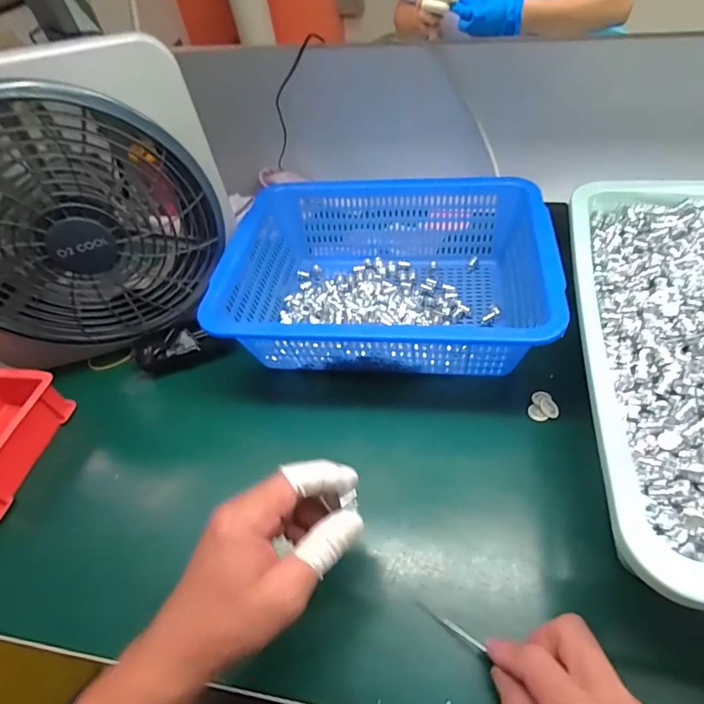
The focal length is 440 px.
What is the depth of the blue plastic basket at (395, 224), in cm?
50.5
